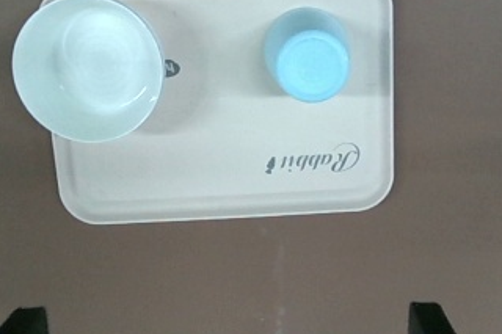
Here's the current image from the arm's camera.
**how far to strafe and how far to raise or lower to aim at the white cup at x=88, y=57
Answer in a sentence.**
To face the white cup at x=88, y=57 head-on, the hand should translate 5.7 in to the left and 2.2 in up.

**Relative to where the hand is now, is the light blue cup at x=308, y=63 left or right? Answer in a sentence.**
In the photo, the light blue cup at x=308, y=63 is found to the right of the gripper.

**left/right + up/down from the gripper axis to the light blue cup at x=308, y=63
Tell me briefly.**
Move 1.5 in to the right and 2.1 in up.

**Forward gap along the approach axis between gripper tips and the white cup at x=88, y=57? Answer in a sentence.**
The approach depth from the fingertips to the white cup at x=88, y=57 is about 14.2 in.

